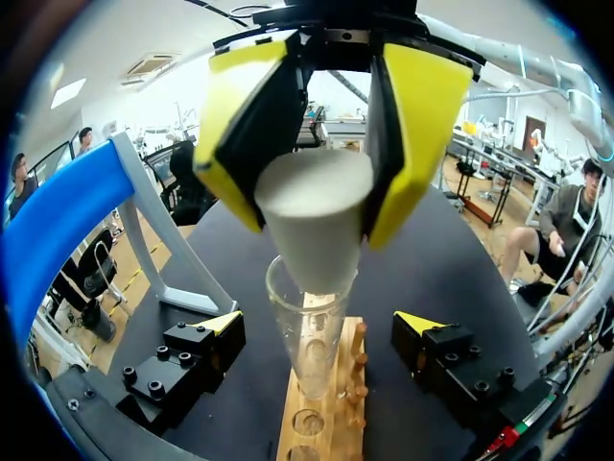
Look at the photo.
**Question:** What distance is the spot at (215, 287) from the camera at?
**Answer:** 235 millimetres or so.

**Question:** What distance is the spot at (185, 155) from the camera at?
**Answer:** 867 millimetres or so.

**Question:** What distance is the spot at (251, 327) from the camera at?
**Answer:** 253 millimetres or so.

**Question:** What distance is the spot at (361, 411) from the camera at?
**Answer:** 151 millimetres or so.

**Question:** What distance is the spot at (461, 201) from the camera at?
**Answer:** 1897 millimetres or so.

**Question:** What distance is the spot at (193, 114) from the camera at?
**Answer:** 2411 millimetres or so.

